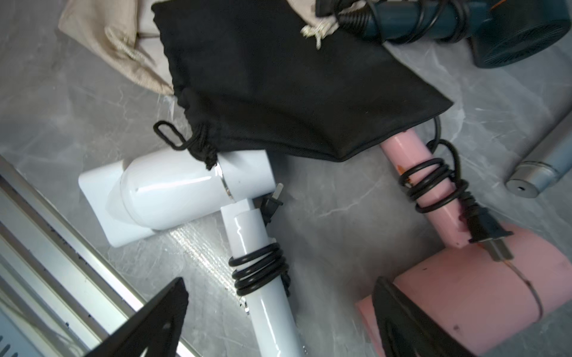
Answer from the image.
Q: Lining up with the dark hair dryer at [509, 29] — what's the left/right and up/down move for the gripper?
[1] left: 23 centimeters, then down: 12 centimeters [2] left: 23 centimeters, then up: 12 centimeters [3] right: 23 centimeters, then down: 12 centimeters [4] right: 23 centimeters, then up: 12 centimeters
A: 4
Q: In which lateral direction, left or right, does the pink hair dryer at [477, 291] sit relative to the gripper?
[1] left [2] right
A: 2
Q: Going 8 centimeters along the direction the fingers point: short of the dark hair dryer at [509, 29] still?
[1] Yes [2] No
A: 1
Q: Range to the pink hair dryer at [477, 291]?
[1] 63 centimeters [2] 15 centimeters [3] 128 centimeters [4] 31 centimeters
A: 2
